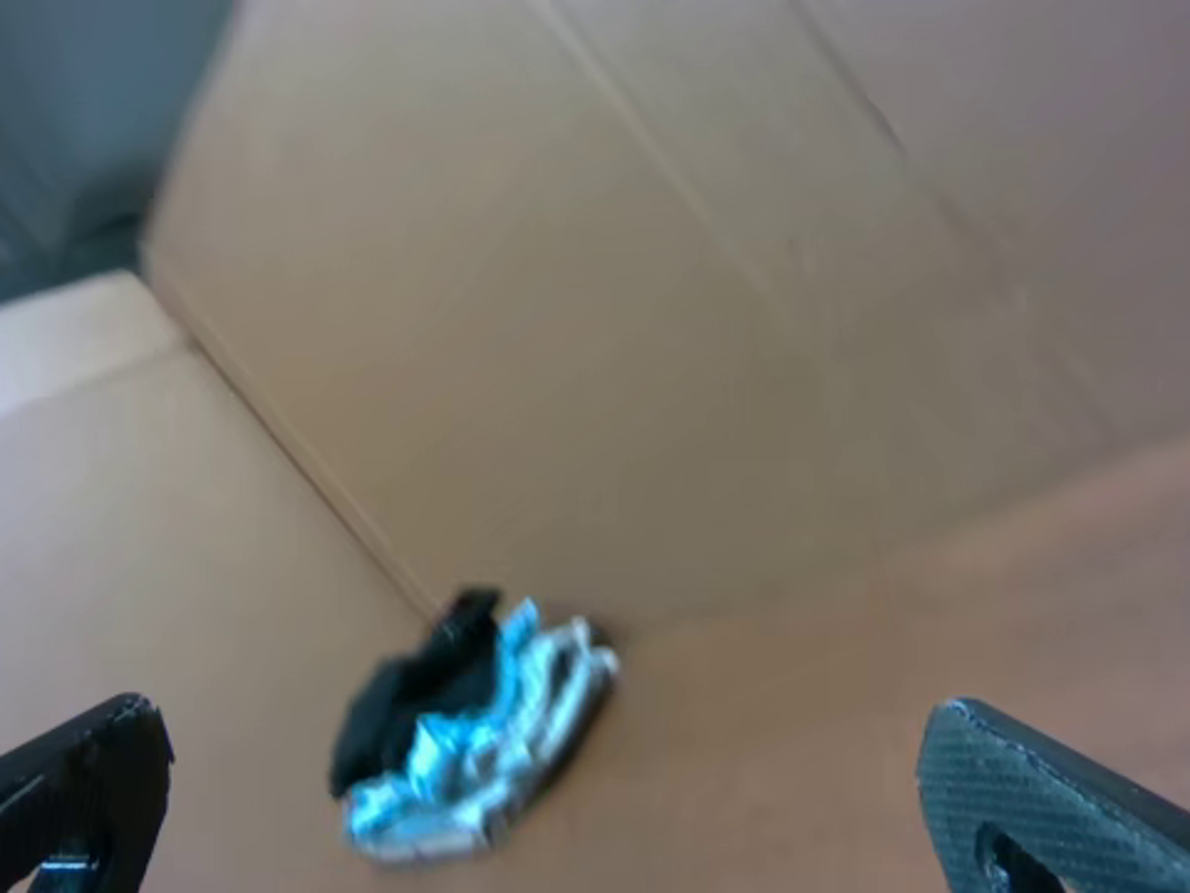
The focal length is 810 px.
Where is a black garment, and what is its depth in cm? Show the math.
Pixel: (437, 680)
Opposite edges: (330, 777), (496, 627)
Size in the image = sqrt((496 - 330)^2 + (777 - 627)^2) = 224 px
Physical size: about 22.2 cm
Depth = focal length * physical size / size in the image = 810 * 22.2 / 224 = 80.3 cm
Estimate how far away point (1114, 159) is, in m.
0.479
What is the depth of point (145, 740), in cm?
9.0
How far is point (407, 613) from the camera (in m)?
1.111
